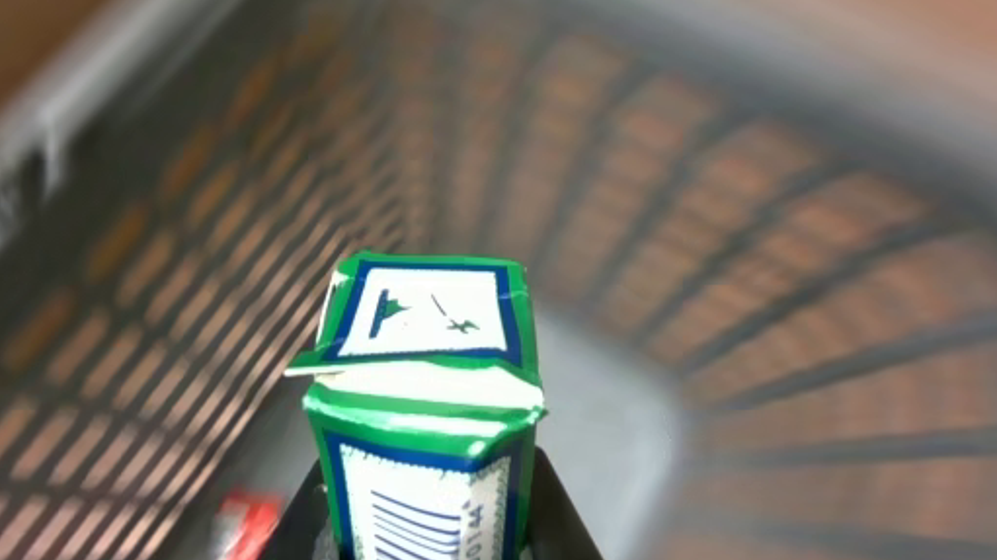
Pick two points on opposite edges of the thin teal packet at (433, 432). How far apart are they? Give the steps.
Real size ≈ 2.2 cm
Opposite edges: (315, 430), (534, 434)
Apparent size = √((534 - 315)² + (434 - 430)²) = 219 px
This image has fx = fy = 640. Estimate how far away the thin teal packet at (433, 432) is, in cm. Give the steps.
Distance = focal length × real size / apparent size = 640 × 2.2 / 219 = 6.4 cm
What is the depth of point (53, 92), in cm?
16.7
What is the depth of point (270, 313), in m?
0.327
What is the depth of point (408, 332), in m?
0.070
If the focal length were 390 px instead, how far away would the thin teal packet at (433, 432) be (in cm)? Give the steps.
Distance = focal length × real size / apparent size = 390 × 2.2 / 219 = 3.9 cm
